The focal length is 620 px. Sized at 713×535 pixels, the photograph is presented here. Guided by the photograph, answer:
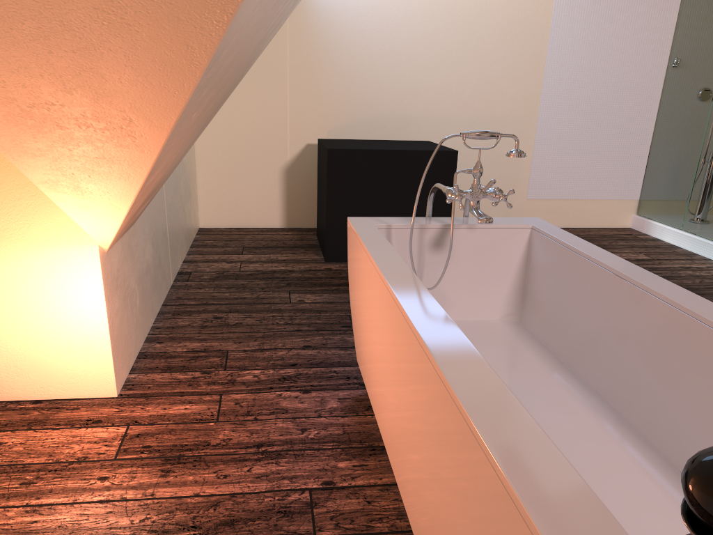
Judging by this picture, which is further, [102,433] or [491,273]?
[491,273]

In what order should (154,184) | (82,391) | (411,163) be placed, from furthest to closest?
1. (411,163)
2. (82,391)
3. (154,184)

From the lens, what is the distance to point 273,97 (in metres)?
4.88

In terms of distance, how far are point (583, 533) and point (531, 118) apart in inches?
195

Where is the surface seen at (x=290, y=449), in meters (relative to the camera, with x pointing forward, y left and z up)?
(2.06, 0.22, -0.52)

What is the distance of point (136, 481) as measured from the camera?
6.15ft

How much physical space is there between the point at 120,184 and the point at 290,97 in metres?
3.56

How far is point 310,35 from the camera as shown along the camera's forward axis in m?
4.78

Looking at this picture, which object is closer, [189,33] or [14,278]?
[189,33]

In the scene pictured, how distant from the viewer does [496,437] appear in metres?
0.92

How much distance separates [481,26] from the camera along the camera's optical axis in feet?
16.2

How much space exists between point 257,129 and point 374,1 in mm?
1339

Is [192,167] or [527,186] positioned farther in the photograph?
[527,186]

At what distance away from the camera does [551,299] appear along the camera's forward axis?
223 cm

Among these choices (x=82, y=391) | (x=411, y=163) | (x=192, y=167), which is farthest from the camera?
(x=192, y=167)

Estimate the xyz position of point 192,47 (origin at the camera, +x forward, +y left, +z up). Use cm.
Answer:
(100, 27, 40)

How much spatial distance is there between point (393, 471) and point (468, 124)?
3.85 metres

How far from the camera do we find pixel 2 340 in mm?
2206

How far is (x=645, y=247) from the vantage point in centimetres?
494

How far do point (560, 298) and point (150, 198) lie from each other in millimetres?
1576

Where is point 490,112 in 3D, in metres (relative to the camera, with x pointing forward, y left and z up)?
(5.15, -1.12, 1.50)

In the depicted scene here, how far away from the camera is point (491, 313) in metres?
2.43

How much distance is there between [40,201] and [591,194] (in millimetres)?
4718
